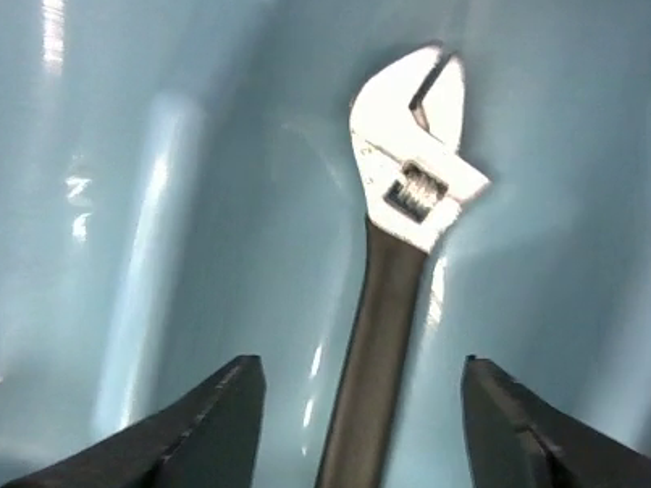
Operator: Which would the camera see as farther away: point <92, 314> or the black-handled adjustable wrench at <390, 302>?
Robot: point <92, 314>
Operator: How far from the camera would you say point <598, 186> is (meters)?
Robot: 0.201
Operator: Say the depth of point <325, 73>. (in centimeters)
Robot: 21.9
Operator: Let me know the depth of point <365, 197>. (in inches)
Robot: 8.5
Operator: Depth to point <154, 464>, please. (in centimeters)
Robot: 8.3
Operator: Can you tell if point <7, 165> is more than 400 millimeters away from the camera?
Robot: nope
